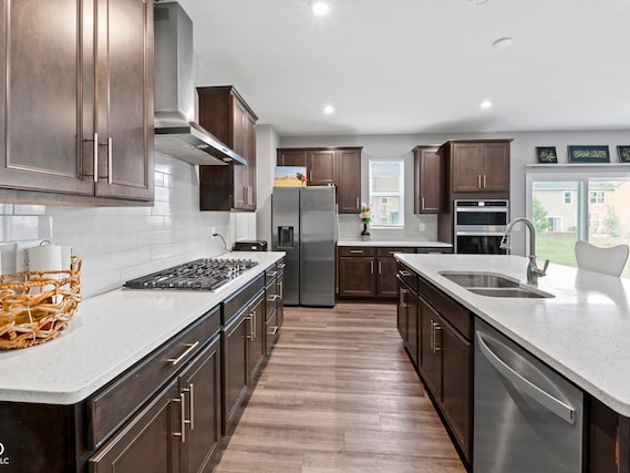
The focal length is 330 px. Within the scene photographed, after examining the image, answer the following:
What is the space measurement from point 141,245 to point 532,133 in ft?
19.6

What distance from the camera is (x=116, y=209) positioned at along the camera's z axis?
6.09 ft

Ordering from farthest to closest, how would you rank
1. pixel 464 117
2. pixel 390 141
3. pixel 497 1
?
pixel 390 141 → pixel 464 117 → pixel 497 1

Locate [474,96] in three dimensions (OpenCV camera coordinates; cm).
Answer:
(191, -168, 403)

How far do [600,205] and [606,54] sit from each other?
329 centimetres

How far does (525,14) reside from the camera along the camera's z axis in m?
2.44

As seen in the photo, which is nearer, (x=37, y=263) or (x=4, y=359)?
(x=4, y=359)

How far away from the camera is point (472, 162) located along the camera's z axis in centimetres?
494

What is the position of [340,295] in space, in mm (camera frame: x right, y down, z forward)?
(385, 891, 5086)

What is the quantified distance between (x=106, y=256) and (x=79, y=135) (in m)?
0.86

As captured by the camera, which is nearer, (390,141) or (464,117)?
(464,117)

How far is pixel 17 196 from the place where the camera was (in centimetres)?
90

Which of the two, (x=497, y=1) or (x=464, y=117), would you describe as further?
(x=464, y=117)

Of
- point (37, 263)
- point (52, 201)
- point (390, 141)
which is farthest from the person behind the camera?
point (390, 141)

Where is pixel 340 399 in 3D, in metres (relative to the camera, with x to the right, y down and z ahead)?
(0.18, 1.14, 2.35)

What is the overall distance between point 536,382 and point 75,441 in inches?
49.9

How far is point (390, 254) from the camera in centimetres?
502

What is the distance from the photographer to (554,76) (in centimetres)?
349

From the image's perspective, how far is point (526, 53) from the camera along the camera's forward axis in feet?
9.84

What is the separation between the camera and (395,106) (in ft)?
14.3

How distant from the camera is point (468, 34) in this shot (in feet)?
8.84

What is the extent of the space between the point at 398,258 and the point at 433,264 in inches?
21.0

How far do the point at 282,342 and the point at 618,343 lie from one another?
2789mm
